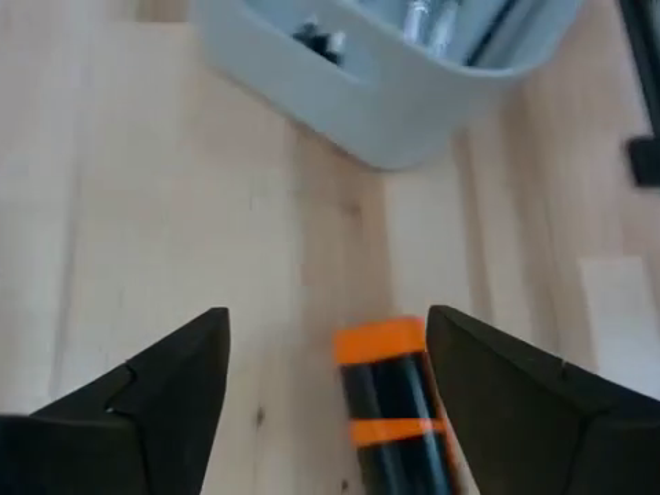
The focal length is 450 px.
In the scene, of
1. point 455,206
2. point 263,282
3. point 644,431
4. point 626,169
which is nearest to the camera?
point 644,431

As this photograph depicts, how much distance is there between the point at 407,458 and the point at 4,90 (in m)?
0.222

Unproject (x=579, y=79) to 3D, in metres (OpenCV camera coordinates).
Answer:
(0.132, -0.089, 0.246)

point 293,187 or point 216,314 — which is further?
point 293,187

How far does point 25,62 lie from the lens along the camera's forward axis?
0.191m

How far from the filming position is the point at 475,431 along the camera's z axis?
0.088 metres

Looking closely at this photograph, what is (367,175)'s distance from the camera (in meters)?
0.206

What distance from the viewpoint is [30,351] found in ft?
0.522

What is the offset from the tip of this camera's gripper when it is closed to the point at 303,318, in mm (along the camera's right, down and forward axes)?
(-13, 9, 72)

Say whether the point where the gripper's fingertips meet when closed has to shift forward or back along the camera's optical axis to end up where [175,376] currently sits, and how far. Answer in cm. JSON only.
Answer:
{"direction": "back", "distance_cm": 4.2}

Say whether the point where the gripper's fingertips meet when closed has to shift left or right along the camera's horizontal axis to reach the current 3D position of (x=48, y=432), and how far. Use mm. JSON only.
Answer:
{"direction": "left", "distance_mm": 26}

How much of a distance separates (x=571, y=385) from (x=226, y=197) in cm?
15.3

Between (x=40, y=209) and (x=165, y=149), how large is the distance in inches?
2.26

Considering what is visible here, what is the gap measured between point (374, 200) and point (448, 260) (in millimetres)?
42

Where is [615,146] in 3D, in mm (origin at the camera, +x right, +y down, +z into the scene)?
(144, -51, 236)

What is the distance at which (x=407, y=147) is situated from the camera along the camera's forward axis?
180 mm

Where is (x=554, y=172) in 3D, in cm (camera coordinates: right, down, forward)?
(10.9, -3.7, 22.5)

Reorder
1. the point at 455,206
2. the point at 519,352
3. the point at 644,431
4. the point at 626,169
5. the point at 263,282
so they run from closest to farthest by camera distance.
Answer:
1. the point at 644,431
2. the point at 519,352
3. the point at 263,282
4. the point at 455,206
5. the point at 626,169

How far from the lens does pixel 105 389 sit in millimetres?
62

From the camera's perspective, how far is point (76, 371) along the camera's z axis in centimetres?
16.0

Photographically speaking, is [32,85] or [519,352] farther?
[32,85]

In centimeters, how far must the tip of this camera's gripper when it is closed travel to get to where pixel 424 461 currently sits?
6.6

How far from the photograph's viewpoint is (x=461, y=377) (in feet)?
0.302

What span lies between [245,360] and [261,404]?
18mm

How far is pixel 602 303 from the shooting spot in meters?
0.210

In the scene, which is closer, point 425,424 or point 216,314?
point 216,314

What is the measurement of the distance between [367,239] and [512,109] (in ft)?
0.348
